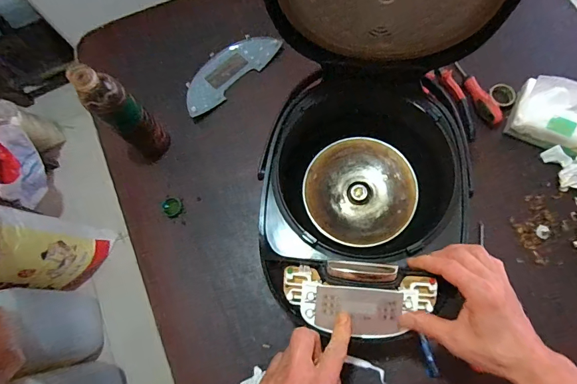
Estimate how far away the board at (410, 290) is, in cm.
41.4
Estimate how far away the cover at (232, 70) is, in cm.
71.2
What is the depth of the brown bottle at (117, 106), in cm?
56.8
